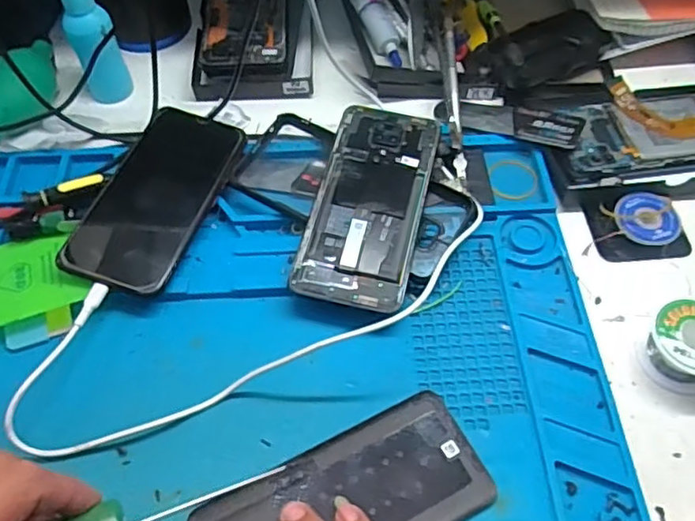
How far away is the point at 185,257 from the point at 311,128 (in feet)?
0.477

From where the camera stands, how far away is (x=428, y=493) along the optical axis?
347 mm

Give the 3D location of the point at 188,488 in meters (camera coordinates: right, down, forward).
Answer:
(-0.090, 0.130, 0.354)

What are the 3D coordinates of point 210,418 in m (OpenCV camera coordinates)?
(-0.082, 0.095, 0.374)

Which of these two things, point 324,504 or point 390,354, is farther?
point 390,354

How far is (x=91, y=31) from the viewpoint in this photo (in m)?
0.479

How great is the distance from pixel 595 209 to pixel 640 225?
0.108 ft

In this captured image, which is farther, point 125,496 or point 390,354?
point 390,354

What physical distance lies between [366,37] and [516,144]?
154 mm

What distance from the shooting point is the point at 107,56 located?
1.712ft

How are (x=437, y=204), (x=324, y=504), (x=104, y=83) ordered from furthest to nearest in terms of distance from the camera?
(x=104, y=83) > (x=437, y=204) > (x=324, y=504)

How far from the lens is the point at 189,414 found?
14.78 inches

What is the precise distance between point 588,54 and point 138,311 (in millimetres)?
427

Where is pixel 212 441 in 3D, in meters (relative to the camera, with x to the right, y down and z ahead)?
(-0.080, 0.107, 0.368)

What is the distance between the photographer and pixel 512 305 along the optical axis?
418mm

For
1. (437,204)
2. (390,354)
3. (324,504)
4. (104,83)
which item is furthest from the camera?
(104,83)

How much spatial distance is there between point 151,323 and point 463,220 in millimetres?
225

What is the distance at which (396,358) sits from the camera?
1.296ft

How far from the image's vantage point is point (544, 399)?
1.239 ft

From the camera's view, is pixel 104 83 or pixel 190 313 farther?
pixel 104 83

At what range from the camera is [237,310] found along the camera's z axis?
16.32 inches

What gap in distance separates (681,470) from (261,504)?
24.1 centimetres

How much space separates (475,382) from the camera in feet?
1.272
